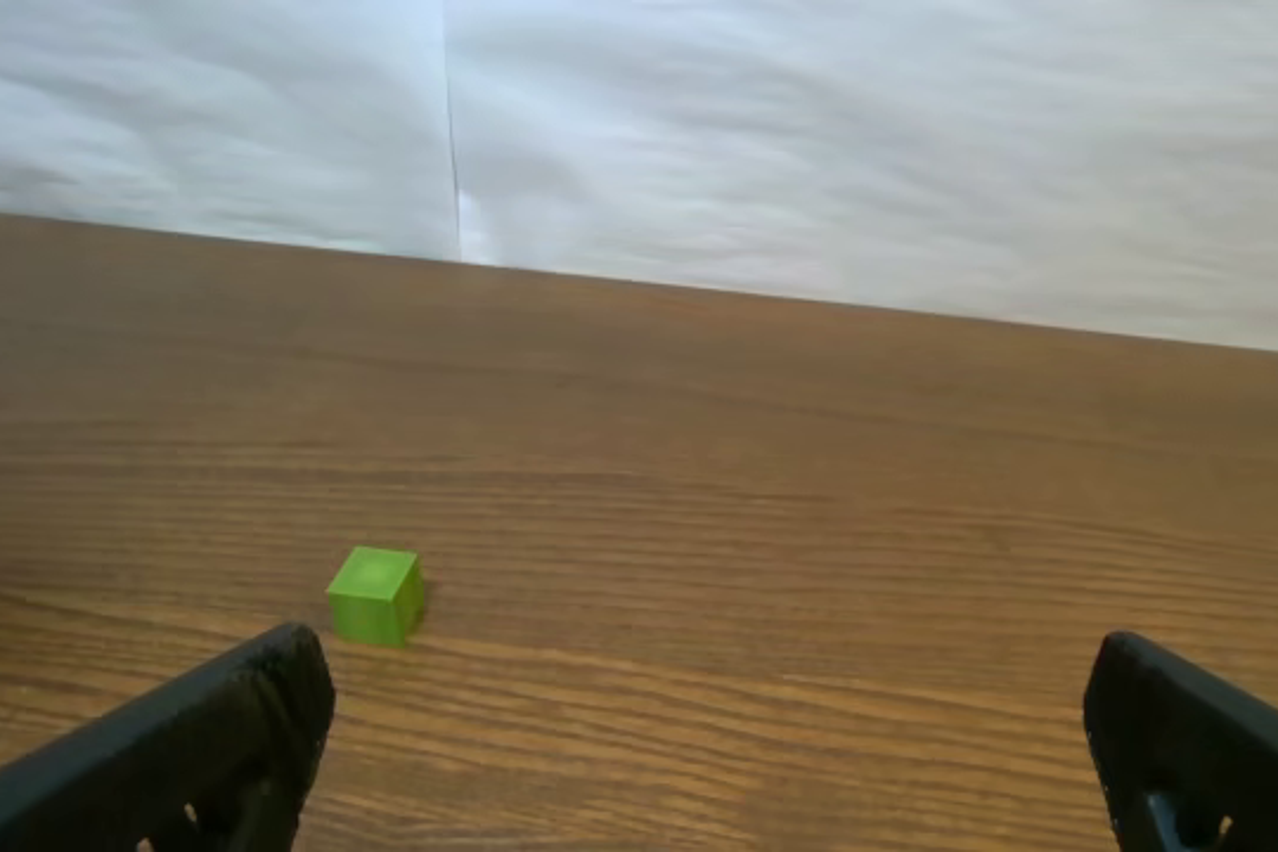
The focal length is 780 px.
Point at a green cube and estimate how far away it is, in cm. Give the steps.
Position in the image: (377, 595)
Edges: (330, 596), (422, 596)
Span in the image = 422 - 330 = 92 px
Real span ~ 3.4 cm
Distance = focal length * real span / span in the image = 780 * 3.4 / 92 = 28.8 cm
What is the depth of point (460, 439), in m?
0.425
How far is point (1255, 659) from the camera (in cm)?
33.8
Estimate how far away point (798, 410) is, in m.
0.480
